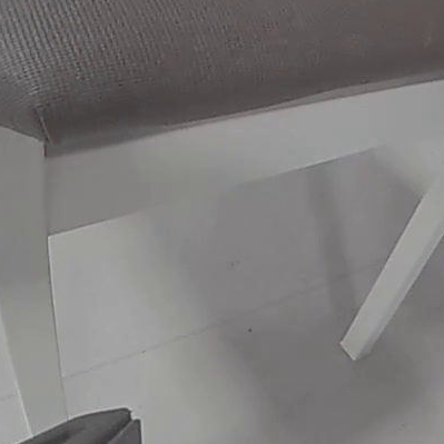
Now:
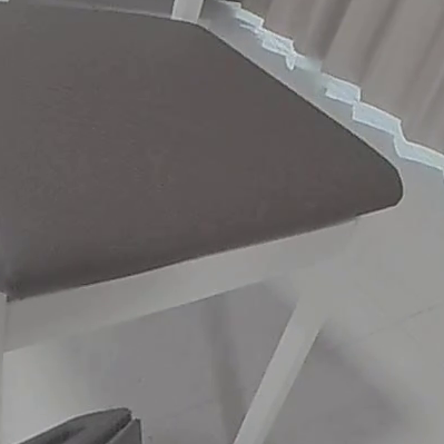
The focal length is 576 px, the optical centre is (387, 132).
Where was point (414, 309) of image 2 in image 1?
out of view
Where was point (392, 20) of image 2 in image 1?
out of view
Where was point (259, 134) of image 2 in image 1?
out of view
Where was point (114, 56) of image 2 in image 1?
out of view
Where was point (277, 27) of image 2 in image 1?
out of view
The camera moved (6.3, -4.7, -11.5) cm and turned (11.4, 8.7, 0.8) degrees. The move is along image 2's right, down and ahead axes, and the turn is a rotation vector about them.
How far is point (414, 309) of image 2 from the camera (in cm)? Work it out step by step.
In image 1: out of view, so can't triangulate
Estimated depth ≈ 111.0 cm
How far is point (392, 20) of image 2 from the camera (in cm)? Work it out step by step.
In image 1: out of view, so can't triangulate
Estimated depth ≈ 192.2 cm
